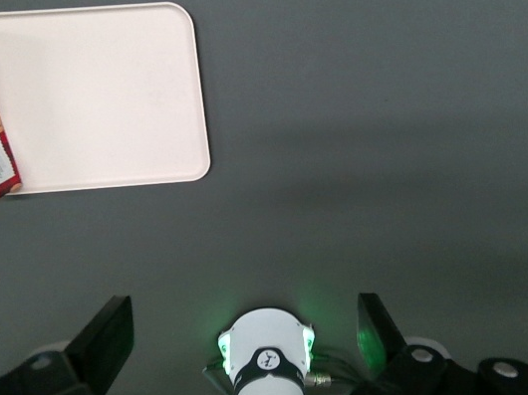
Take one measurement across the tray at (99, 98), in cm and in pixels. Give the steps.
Actual span ~ 26.8 cm
Edge pixels: (73, 9), (87, 188)
Span in pixels = sqrt((87 - 73)**2 + (188 - 9)**2) = 180 px
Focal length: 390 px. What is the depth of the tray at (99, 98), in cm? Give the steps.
Distance = focal length * actual span / span in pixels = 390 * 26.8 / 180 = 58.1 cm
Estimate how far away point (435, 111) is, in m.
0.59
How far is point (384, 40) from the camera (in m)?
0.55
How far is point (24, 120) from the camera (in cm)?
58.3
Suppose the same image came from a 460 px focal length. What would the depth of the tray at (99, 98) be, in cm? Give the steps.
Distance = focal length * actual span / span in pixels = 460 * 26.8 / 180 = 68.5 cm
